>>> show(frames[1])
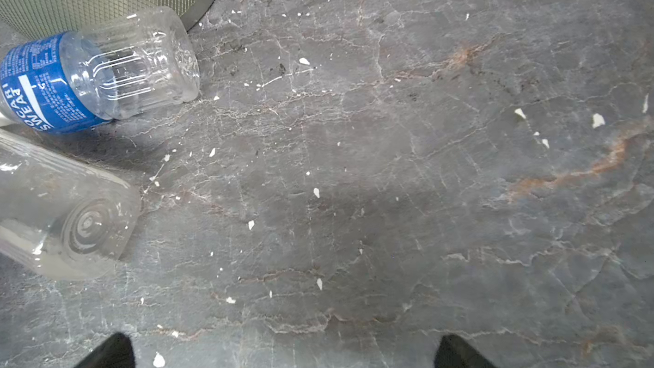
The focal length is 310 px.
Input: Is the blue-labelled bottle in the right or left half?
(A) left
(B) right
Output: A
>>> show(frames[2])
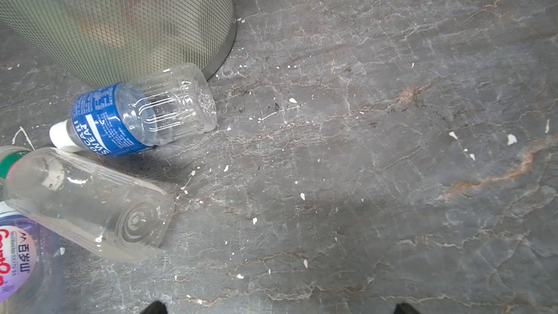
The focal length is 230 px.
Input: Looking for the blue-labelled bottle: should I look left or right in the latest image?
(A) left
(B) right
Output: A
